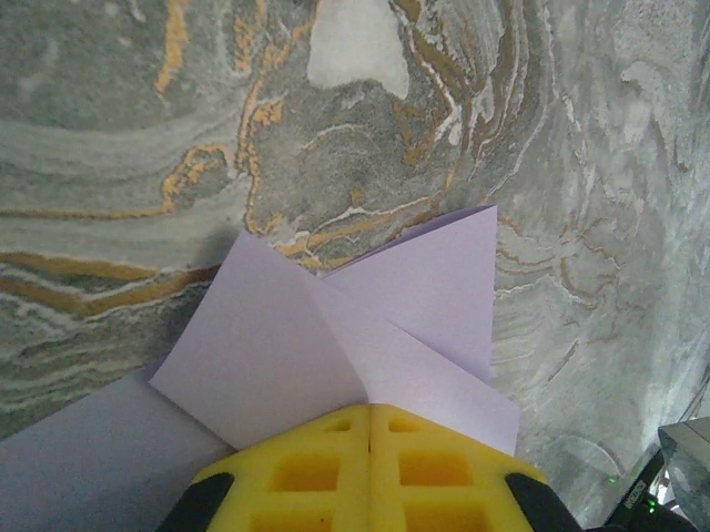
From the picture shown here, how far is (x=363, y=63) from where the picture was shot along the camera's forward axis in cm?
6.9

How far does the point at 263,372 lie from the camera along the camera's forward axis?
0.230 ft

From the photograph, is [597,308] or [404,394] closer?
[404,394]

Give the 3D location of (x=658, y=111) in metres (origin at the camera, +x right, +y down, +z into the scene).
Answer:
(0.116, -0.061, 0.168)

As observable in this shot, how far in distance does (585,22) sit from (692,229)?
8.59 inches

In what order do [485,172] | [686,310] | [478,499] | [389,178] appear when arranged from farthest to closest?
[686,310] → [485,172] → [389,178] → [478,499]

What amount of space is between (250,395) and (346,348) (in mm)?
19

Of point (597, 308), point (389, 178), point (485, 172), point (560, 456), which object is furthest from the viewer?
point (560, 456)

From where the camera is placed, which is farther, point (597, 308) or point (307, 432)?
point (597, 308)

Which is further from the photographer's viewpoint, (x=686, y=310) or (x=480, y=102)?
(x=686, y=310)

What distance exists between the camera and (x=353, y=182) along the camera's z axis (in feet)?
0.243

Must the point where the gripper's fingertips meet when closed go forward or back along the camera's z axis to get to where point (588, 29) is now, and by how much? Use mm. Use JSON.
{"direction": "forward", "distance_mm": 21}

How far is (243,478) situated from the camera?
0.208 ft

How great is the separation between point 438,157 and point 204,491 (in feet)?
0.231

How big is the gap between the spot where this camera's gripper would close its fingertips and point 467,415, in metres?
0.028

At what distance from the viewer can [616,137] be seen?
146 mm

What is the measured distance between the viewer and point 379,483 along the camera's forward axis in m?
0.062

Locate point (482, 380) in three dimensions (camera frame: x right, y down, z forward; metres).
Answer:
(0.033, 0.031, 0.117)

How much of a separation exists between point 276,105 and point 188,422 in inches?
1.90

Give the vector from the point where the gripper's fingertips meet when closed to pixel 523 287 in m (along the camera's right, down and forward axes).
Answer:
(0.047, -0.029, 0.036)

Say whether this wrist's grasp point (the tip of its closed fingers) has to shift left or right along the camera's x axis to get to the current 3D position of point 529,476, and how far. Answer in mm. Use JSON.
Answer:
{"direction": "right", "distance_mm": 23}

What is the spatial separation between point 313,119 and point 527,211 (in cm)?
7.4

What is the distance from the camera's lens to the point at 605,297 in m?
0.184

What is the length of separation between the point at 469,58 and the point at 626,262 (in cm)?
14.9

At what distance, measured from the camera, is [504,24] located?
90 millimetres

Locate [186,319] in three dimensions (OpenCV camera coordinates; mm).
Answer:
(-24, 7, 60)

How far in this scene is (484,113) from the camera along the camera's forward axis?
3.67 inches
